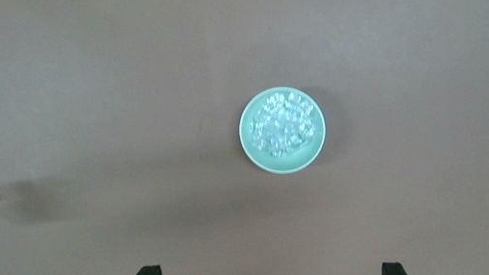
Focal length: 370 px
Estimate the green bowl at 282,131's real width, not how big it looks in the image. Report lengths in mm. 138 millimeters
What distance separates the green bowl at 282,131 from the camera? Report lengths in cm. 60.1 centimeters
